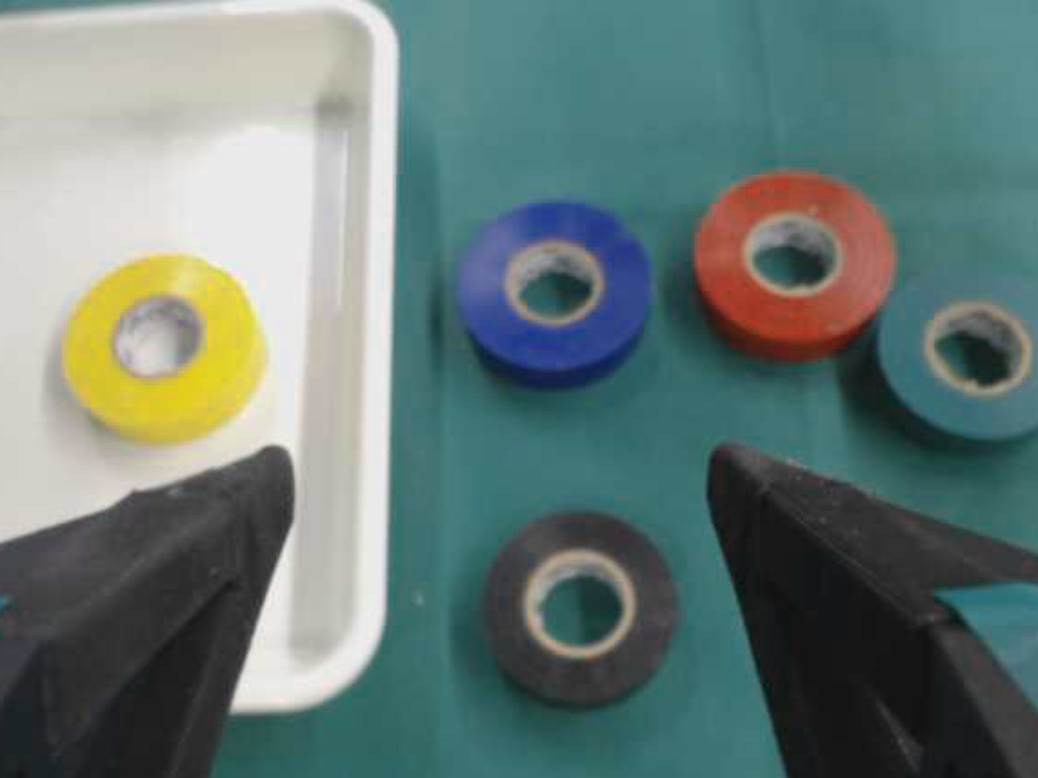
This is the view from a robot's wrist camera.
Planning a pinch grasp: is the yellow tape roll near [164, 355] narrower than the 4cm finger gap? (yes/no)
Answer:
no
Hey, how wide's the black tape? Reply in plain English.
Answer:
Looks like 6.5cm.
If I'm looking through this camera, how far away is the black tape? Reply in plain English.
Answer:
I'd say 40.3cm.
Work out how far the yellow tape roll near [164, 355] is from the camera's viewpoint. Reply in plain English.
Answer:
44.8cm, roughly.
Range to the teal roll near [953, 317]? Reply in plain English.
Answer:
Close to 42.6cm.
